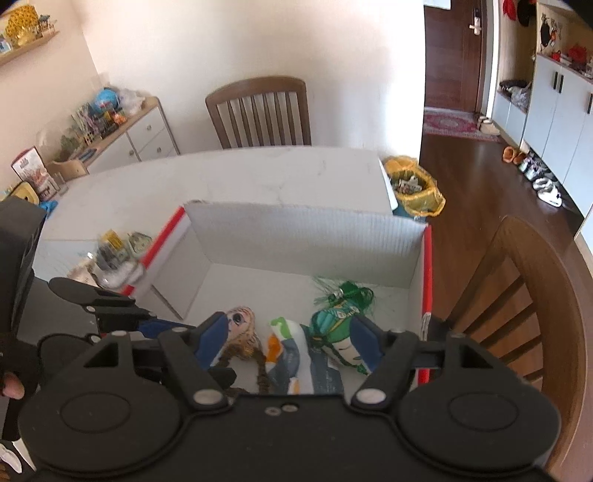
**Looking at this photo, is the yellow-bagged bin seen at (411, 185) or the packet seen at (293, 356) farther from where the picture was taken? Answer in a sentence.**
My answer is the yellow-bagged bin.

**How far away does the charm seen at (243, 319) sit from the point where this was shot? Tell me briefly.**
Somewhere near 28.3 cm.

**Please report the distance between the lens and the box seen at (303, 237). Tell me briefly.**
Maybe 29.8 cm.

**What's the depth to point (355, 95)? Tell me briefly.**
Around 104.2 cm.

